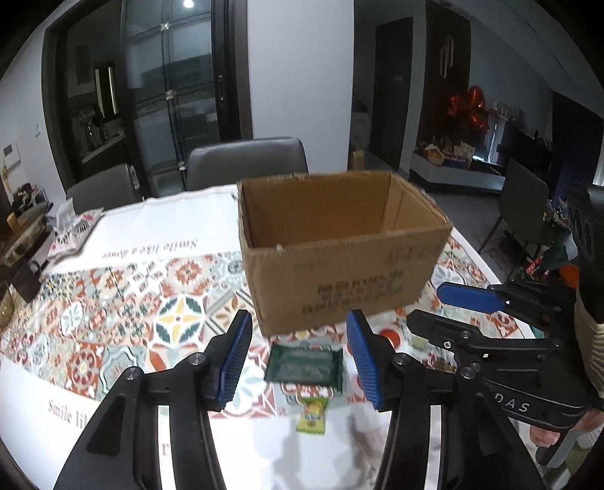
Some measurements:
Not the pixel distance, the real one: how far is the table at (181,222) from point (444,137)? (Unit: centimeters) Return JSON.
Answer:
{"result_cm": 274.4}
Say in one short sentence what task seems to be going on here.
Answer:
Grippers seem to be handling small packaged items on a table, perhaps to pack them into a carton.
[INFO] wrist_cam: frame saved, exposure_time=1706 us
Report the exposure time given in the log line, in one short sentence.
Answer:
The exposure time is 1706 us.
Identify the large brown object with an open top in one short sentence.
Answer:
It is an open cardboard box.
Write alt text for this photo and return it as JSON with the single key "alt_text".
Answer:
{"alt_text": "Black grippers with blue fingertips over a table with a patterned cloth, an open cardboard box and small packets."}
